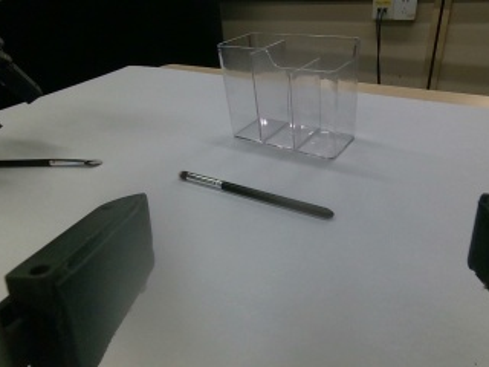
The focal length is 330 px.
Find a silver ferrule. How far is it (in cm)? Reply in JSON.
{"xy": [194, 178], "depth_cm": 30.7}
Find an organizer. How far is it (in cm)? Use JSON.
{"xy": [289, 72], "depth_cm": 29.1}
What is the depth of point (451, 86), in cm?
141.6
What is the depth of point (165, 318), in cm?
19.2
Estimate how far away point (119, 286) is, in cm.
7.3
